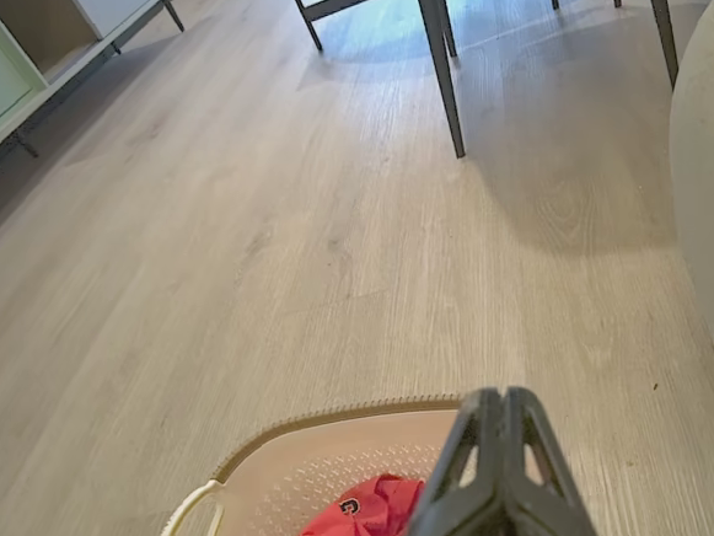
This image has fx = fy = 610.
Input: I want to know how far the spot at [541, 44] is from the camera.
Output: Approximately 134.0 cm.
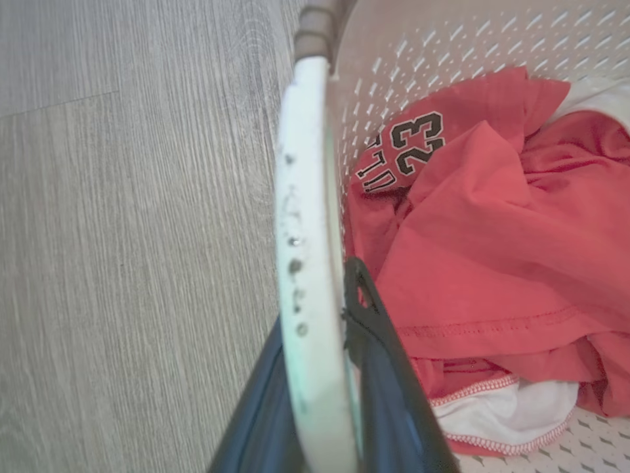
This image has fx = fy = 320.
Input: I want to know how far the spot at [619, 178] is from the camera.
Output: Approximately 15.7 cm.
